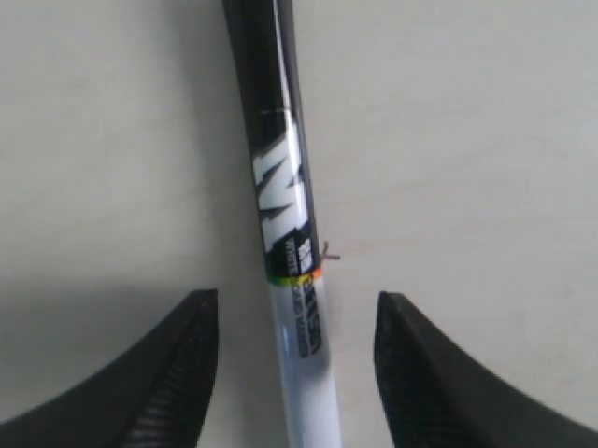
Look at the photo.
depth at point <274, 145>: 107 millimeters
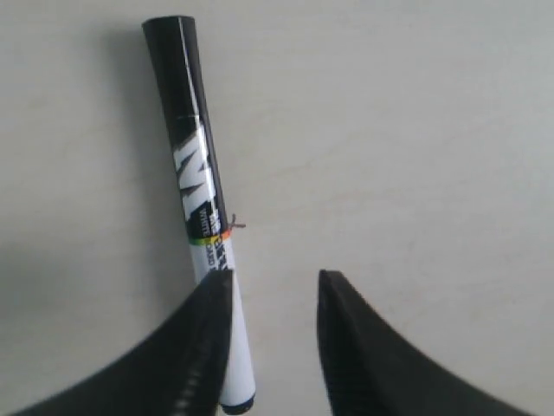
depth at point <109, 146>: 153 millimeters
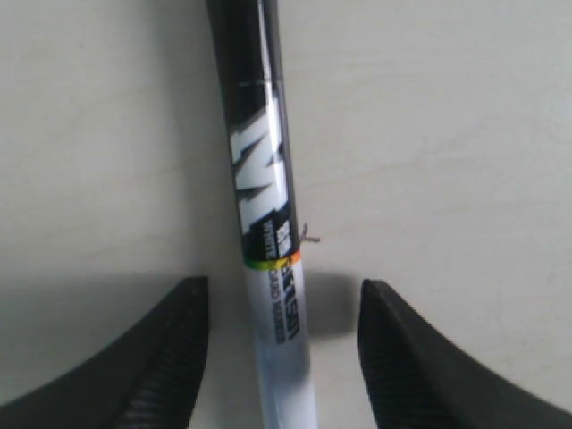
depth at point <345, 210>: 119 millimeters
